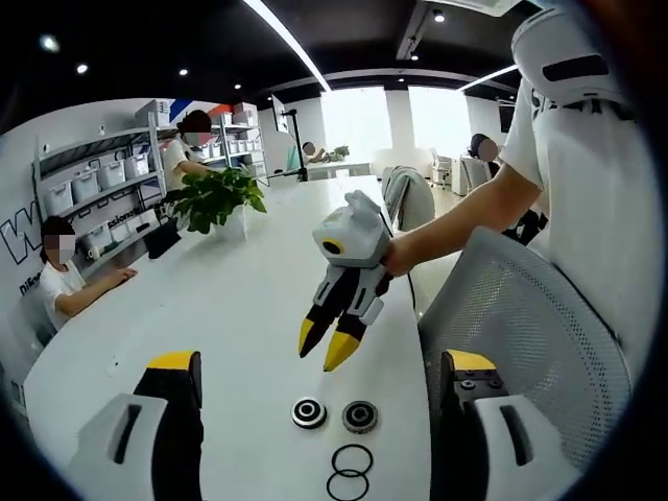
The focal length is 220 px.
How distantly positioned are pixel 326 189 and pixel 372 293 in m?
1.303

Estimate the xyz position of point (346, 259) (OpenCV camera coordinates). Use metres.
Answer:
(0.019, 0.007, 0.261)

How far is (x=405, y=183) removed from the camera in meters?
0.807

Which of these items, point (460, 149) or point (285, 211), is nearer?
point (285, 211)

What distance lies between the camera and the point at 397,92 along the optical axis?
14.061 feet

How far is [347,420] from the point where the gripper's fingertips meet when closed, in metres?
0.155

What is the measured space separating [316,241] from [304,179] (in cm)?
201.9

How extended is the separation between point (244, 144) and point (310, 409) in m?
4.412

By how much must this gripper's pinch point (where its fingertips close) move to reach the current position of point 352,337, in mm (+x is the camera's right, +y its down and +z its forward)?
(21, 32, 110)

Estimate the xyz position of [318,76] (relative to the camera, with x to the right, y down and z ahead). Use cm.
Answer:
(-20.9, -344.4, 328.7)

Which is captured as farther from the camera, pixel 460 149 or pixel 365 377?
pixel 460 149

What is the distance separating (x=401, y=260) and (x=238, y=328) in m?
0.315

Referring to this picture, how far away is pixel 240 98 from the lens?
3729 millimetres

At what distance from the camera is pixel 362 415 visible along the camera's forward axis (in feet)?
0.654

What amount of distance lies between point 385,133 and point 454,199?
250.1cm

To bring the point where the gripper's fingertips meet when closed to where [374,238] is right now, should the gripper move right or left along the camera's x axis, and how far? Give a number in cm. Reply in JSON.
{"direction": "right", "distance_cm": 4.6}

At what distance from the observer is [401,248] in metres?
0.301

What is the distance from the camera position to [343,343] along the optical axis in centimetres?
22.1

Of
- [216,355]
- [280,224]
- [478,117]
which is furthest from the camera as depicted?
[478,117]

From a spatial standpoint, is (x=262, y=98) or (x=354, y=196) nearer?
(x=354, y=196)

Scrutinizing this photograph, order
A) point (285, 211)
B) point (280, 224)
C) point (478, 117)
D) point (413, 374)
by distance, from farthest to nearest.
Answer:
point (478, 117), point (285, 211), point (280, 224), point (413, 374)

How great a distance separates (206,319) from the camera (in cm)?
40.7

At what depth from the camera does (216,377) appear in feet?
0.911

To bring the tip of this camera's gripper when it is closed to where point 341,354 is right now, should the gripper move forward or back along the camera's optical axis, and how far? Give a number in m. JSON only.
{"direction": "forward", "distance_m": 0.105}

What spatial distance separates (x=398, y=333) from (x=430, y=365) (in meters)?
0.078

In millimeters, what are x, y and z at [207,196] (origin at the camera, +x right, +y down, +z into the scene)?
(-445, -208, 699)

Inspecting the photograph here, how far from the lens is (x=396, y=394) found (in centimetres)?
23.6
